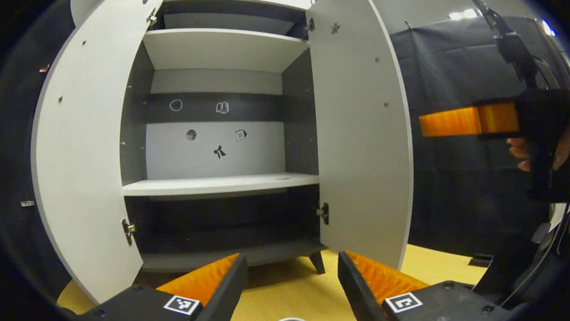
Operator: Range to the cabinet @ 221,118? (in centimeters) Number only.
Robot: 66.9
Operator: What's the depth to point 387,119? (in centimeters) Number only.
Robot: 29.8
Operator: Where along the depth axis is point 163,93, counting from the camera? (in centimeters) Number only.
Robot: 58.7
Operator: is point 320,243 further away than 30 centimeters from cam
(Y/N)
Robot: Y
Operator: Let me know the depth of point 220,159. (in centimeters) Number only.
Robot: 67.2
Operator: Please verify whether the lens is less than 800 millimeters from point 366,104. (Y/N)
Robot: Y
